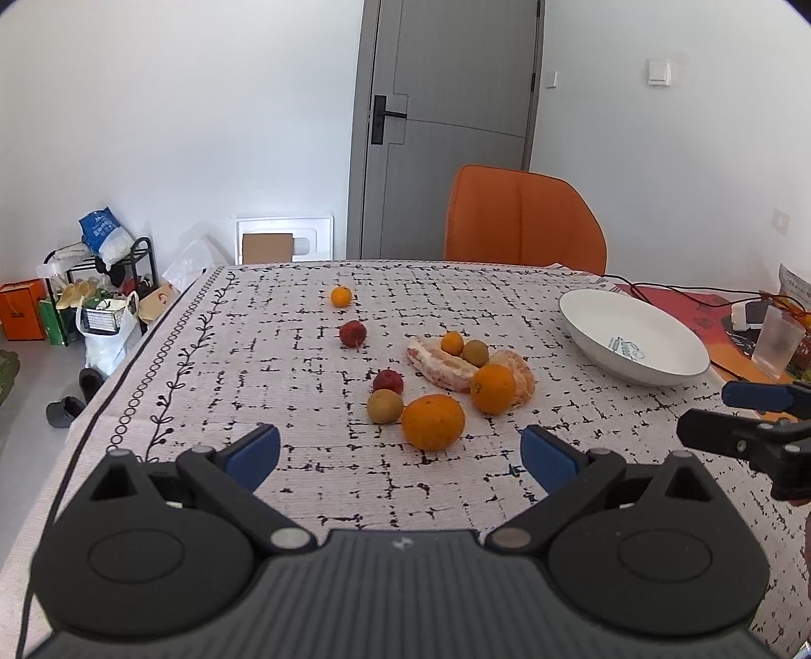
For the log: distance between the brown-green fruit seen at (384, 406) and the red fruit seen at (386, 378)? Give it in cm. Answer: ~3.2 cm
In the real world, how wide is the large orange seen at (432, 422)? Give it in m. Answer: ~0.044 m
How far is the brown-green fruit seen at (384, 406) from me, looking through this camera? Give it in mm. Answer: ~274 mm
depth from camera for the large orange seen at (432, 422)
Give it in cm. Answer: ~24.8 cm
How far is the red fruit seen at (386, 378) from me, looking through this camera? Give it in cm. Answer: ~30.1 cm
